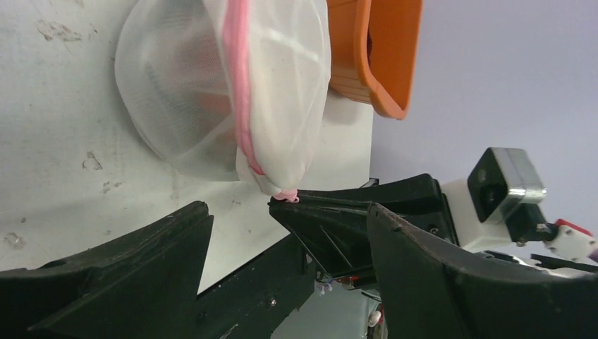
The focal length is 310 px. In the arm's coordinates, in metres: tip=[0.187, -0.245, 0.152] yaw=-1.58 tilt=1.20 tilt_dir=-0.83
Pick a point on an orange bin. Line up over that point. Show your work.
Orange bin: pixel (372, 82)
Spot straight below the gripper: (115, 177)
Error right in the image: about 0.241 m
Error up in the image: about 0.080 m
Image right, in the arm's axes = (cos(yaw), sin(yaw)) = (cos(-1.58), sin(-1.58)) = (-0.009, -1.000)
Image up, in the arm's axes = (-sin(yaw), cos(yaw)) = (1.000, -0.009)
Move = error right * image right + error up * image up = 0.241 * (-0.009, -1.000) + 0.080 * (1.000, -0.009) = (0.078, -0.242) m
Target = tip + move = (0.187, -0.245) + (0.078, -0.242) = (0.265, -0.487) m
Length of the move = sqrt(0.078^2 + (-0.242)^2) = 0.254 m
Lined up before the move (within 0.02 m)? 0.254 >= 0.02, so no
